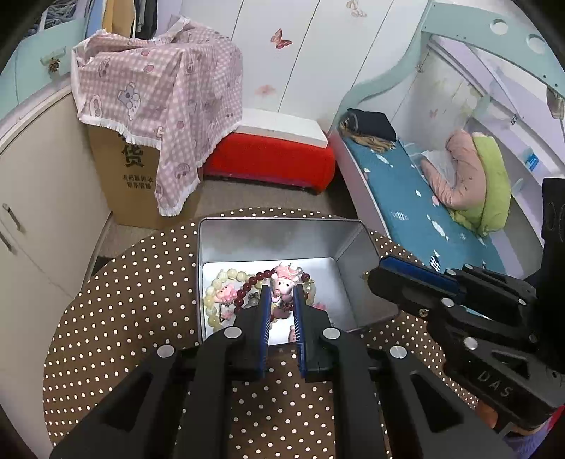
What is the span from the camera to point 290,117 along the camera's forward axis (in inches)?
49.72

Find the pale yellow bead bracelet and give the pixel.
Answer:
[210,301]

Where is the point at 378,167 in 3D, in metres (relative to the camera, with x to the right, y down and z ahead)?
(0.515, -0.376, 1.063)

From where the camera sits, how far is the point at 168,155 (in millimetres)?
549

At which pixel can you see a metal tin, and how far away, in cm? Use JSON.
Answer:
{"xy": [283, 240], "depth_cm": 19.3}

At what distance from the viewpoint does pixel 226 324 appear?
0.168 m

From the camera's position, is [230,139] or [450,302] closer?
[450,302]

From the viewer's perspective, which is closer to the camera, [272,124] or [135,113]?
[135,113]

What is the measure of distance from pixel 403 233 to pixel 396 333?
0.688 m

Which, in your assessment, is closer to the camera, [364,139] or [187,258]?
[187,258]

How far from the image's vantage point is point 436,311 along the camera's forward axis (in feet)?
0.273

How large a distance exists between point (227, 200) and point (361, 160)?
2.546 feet

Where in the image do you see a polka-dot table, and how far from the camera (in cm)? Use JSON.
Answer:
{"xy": [123, 300], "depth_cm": 15.6}

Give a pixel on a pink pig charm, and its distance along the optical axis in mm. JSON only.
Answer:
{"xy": [283, 284], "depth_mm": 133}

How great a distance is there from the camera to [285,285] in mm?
133

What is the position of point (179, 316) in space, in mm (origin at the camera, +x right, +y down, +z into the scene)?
(-90, 69, 166)

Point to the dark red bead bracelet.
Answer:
[254, 282]

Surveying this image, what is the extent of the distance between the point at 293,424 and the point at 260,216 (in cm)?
22.2

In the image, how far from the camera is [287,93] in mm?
1164

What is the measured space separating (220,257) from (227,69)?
0.960 meters

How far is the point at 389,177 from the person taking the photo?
40.80 inches

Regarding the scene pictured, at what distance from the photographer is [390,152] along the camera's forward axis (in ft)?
4.131
